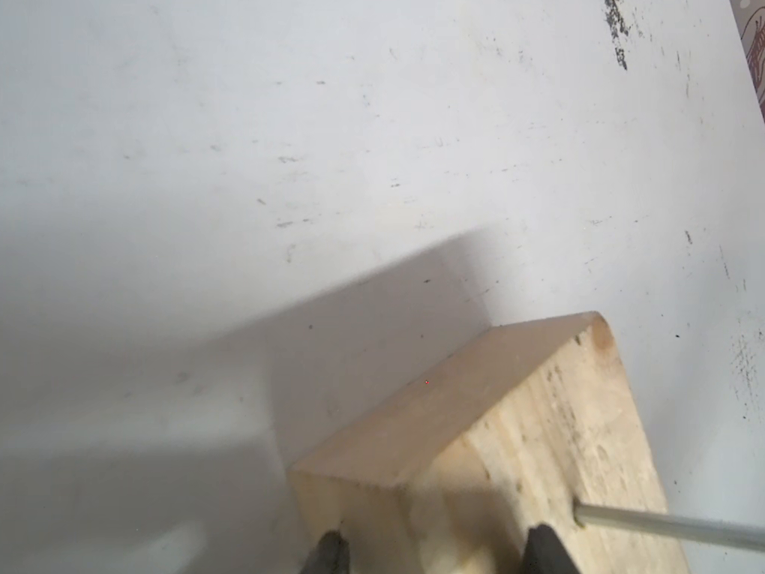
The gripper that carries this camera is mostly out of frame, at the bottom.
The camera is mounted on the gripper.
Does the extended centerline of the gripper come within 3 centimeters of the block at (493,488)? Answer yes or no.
Yes
